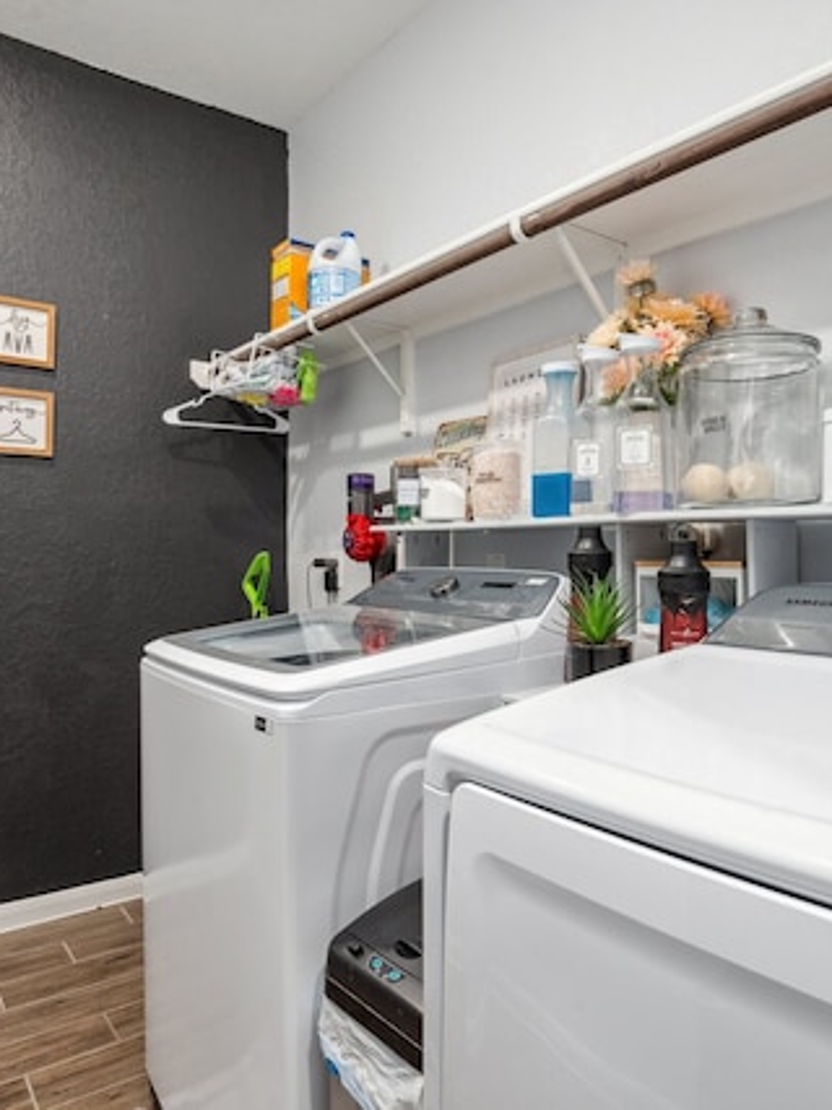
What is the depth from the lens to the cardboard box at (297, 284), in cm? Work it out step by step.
Edge pixels: (269, 316), (370, 262)
Physical size parallel to the image plane ~ 37.1 cm
Size in the image = sqrt((370 - 269)**2 + (316 - 262)**2) = 115 px
Focal length ~ 730 px
Distance from the camera = focal length * physical size / size in the image = 730 * 37.1 / 115 = 235.5 cm
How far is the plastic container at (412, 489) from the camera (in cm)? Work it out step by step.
Edge pixels: (416, 456), (399, 523)
Physical size parallel to the image plane ~ 18.0 cm
Size in the image = sqrt((416 - 399)**2 + (523 - 456)**2) = 69 px
Distance from the camera = focal length * physical size / size in the image = 730 * 18.0 / 69 = 190.4 cm
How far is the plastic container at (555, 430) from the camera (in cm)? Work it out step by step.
Edge pixels: (555, 361), (548, 519)
Physical size parallel to the image plane ~ 33.2 cm
Size in the image = sqrt((555 - 548)**2 + (519 - 361)**2) = 158 px
Distance from the camera = focal length * physical size / size in the image = 730 * 33.2 / 158 = 153.4 cm
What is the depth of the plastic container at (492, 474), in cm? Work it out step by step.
Edge pixels: (497, 438), (494, 520)
Physical size parallel to the image plane ~ 18.7 cm
Size in the image = sqrt((497 - 494)**2 + (520 - 438)**2) = 82 px
Distance from the camera = focal length * physical size / size in the image = 730 * 18.7 / 82 = 166.5 cm
